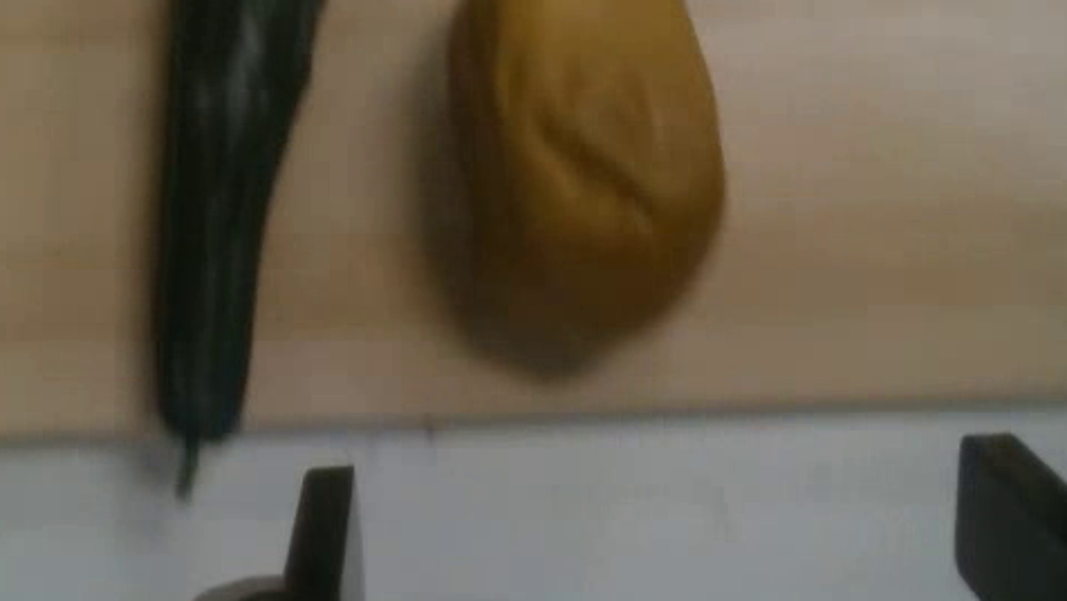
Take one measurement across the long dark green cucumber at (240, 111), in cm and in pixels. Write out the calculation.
Physical span ≈ 3.1 cm
Edges: (161, 107), (293, 115)
Span in pixels = √((293 − 161)² + (115 − 107)²) = 132 px
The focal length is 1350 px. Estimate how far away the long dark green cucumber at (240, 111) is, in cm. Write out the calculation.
Distance = focal length × physical span / span in pixels = 1350 × 3.1 / 132 = 31.7 cm
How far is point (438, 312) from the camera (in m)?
0.324
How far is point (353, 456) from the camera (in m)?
0.322
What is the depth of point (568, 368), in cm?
32.3
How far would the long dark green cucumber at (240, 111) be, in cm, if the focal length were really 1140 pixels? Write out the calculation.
Distance = focal length × physical span / span in pixels = 1140 × 3.1 / 132 = 26.8 cm
